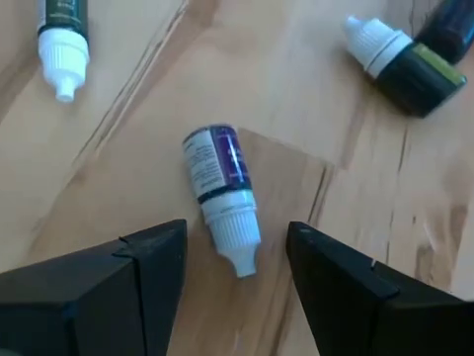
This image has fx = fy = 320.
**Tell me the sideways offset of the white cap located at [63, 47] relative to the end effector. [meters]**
Left: 0.065 meters

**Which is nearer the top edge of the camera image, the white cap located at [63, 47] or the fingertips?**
The white cap located at [63, 47]

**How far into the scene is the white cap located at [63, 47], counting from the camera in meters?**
0.118 meters

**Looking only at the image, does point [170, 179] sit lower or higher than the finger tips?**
Higher

